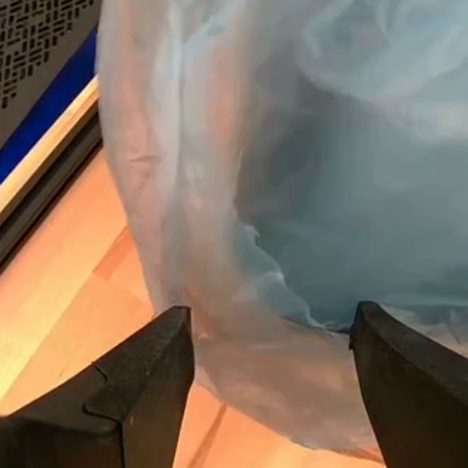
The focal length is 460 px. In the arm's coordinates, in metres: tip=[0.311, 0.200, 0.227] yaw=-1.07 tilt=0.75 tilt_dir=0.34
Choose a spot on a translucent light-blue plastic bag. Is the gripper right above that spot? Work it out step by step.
Translucent light-blue plastic bag: at (395, 147)
Where the gripper would land: (279, 332)
Offset right in the picture ~ 0.023 m
Offset up in the picture ~ 0.039 m
Picture right, in the arm's axes = (cos(yaw), sin(yaw)) = (cos(-1.07), sin(-1.07)) = (0.480, -0.877)
Picture up, in the arm's axes = (-sin(yaw), cos(yaw)) = (0.877, 0.480)
Move = offset right * picture right + offset up * picture up = 0.023 * (0.480, -0.877) + 0.039 * (0.877, 0.480) = (0.045, -0.001) m
Target = tip + move = (0.311, 0.200) + (0.045, -0.001) = (0.356, 0.199) m
Length of the move = sqrt(0.045**2 + (-0.001)**2) = 0.045 m
Lined up (within 0.02 m)? 0.045 >= 0.02, so no
